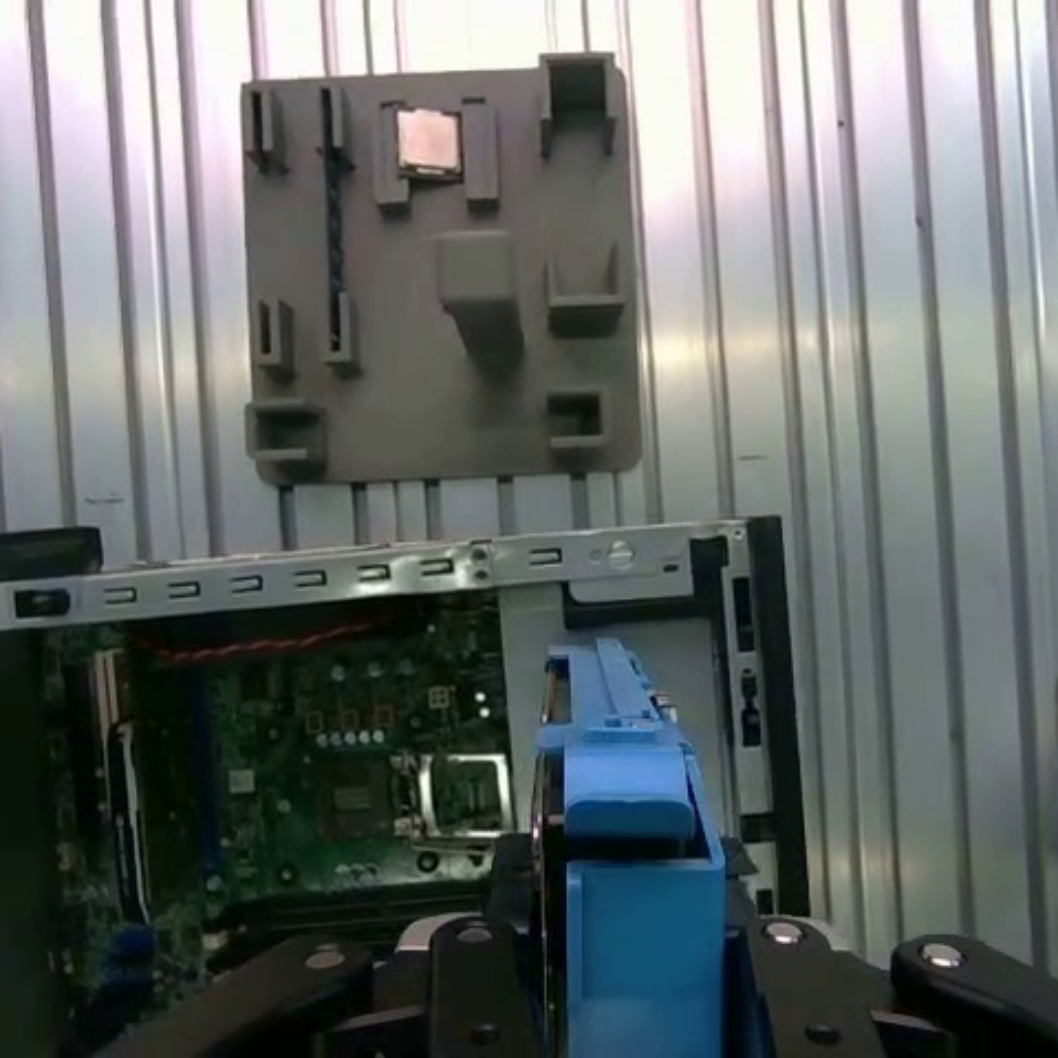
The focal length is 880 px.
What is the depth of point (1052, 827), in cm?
48.2
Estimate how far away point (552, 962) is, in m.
0.124
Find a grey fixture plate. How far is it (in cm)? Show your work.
Pixel: (437, 364)
Opposite edges: (428, 77), (445, 477)
Span in the image = sqrt((445 - 428)^2 + (477 - 77)^2) = 400 px
True span: about 21.6 cm
Depth = focal length * true span / span in the image = 880 * 21.6 / 400 = 47.5 cm
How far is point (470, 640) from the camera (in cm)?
45.7
